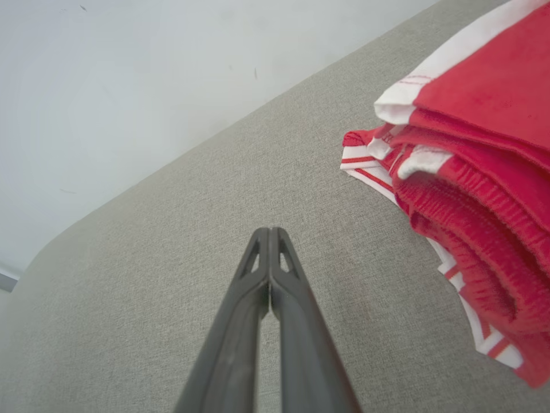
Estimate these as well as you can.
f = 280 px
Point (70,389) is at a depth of 25.0 centimetres.
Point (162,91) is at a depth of 54.9 centimetres.
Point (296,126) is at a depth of 30.3 centimetres.
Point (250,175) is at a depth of 28.7 centimetres.
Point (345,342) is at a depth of 15.7 centimetres.
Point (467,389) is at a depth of 12.5 centimetres.
